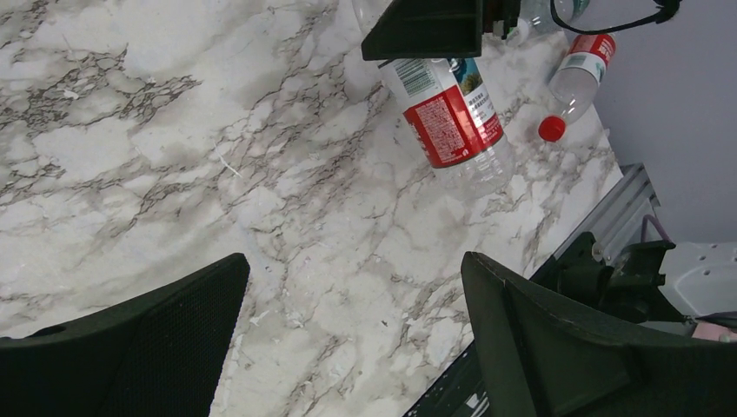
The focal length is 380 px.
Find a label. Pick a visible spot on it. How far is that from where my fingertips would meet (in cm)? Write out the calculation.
Where the fingertips would meet: at (353, 260), depth ≈ 14.9 cm
Label: at (592, 51), depth ≈ 53.4 cm
Forward = object depth - fingertip depth = 53.4 - 14.9 = 38.5 cm
Right of the fingertips ≈ 32.2 cm
Down from the fingertips ≈ -25.0 cm
Straight-line distance = sqrt(forward^2 + right^2 + down^2) = sqrt(38.5^2 + 32.2^2 + (-25.0)^2) = 56.1 cm
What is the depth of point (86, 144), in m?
0.278
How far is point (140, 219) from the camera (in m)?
0.290
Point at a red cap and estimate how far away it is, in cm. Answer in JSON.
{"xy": [551, 129], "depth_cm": 50.2}
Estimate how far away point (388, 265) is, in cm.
39.8
